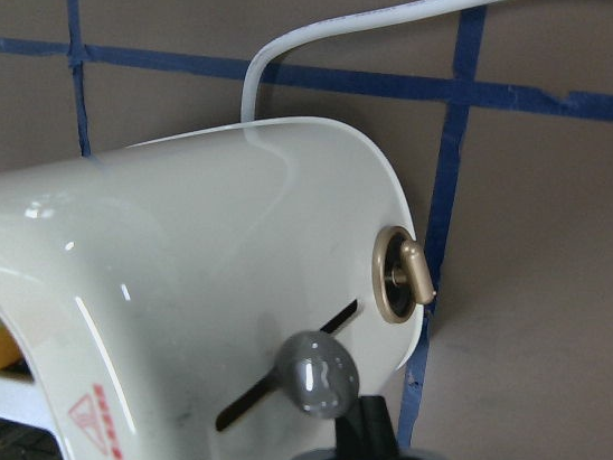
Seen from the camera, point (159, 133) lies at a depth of 12.4 inches.
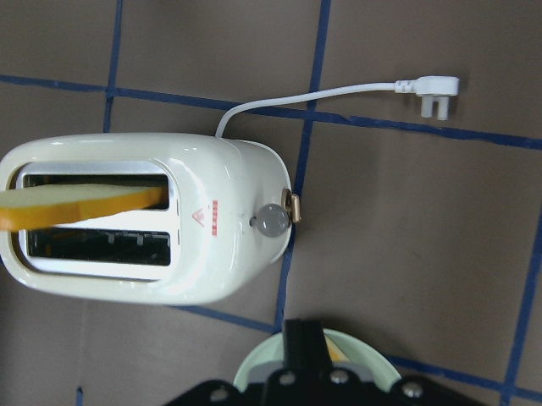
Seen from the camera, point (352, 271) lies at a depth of 16.4 inches.
